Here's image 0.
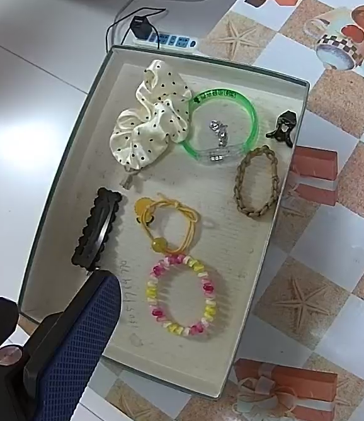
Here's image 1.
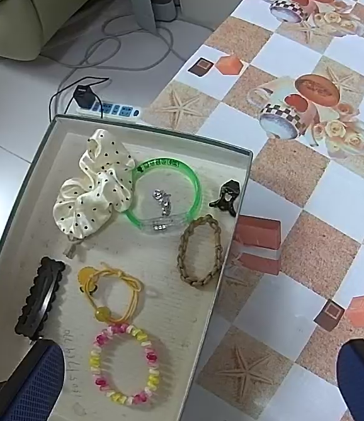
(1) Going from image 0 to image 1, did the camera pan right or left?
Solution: right
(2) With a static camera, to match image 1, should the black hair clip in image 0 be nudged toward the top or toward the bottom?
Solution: toward the bottom
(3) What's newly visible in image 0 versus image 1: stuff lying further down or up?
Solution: down
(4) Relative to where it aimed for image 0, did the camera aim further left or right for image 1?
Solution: right
